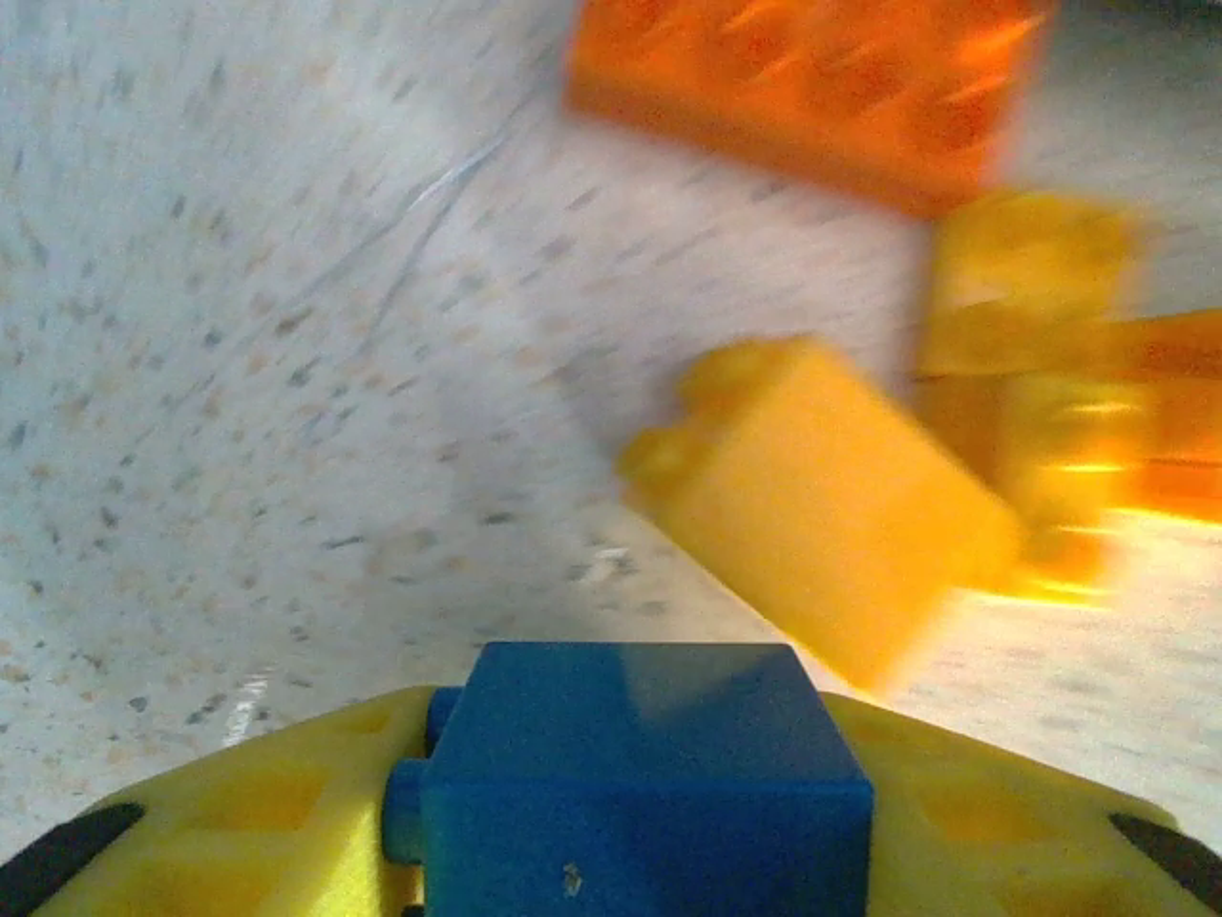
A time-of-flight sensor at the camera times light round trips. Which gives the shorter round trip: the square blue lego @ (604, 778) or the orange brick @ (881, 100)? the square blue lego
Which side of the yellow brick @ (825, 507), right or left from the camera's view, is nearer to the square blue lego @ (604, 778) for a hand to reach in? left
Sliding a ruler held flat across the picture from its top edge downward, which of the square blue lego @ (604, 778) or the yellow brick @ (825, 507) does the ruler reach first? the yellow brick
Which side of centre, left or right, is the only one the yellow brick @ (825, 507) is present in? right
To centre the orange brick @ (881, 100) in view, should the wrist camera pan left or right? right
